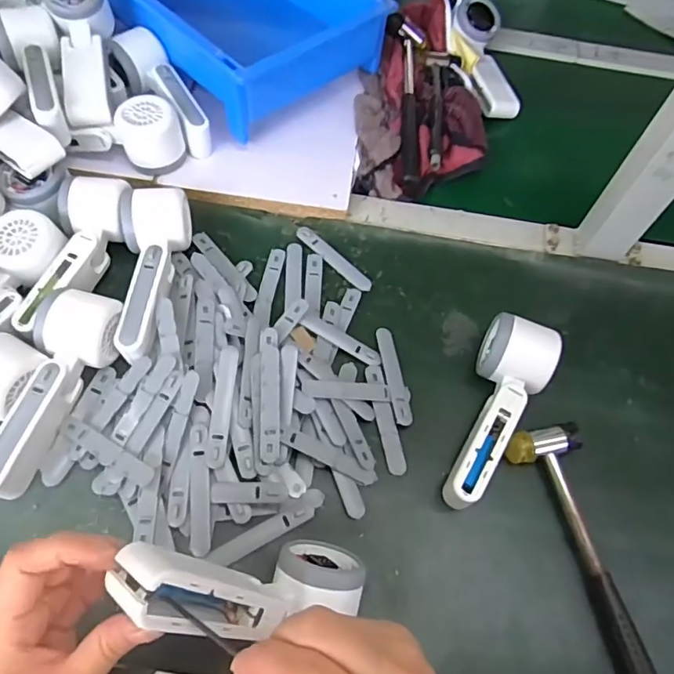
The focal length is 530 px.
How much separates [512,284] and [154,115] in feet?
1.250

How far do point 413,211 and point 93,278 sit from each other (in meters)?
0.323

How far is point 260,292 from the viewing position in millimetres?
494

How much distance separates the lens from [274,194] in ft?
1.778

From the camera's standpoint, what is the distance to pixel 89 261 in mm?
470

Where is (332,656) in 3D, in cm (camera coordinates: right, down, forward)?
(-0.2, 12.6, 20.7)

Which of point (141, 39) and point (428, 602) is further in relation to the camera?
point (141, 39)

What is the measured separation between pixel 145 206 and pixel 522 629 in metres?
0.457

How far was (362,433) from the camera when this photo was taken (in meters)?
0.432

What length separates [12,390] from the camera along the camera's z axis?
399mm

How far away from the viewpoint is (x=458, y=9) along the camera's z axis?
65.9cm

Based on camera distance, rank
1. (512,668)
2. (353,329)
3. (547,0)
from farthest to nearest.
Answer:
(547,0) > (353,329) > (512,668)

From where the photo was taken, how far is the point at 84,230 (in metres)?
0.474

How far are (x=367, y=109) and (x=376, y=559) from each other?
0.459m

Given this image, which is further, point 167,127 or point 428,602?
point 167,127

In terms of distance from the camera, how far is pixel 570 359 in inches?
19.21

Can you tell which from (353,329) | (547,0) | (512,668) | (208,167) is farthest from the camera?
(547,0)

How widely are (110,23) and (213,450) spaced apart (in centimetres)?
46.5

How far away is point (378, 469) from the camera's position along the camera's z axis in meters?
0.424

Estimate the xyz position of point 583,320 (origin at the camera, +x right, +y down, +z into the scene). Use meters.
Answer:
(0.237, -0.016, 0.507)

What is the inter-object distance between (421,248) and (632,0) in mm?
596

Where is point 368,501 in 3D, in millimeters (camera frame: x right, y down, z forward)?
(25, 128, 412)

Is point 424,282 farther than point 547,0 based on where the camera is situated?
No
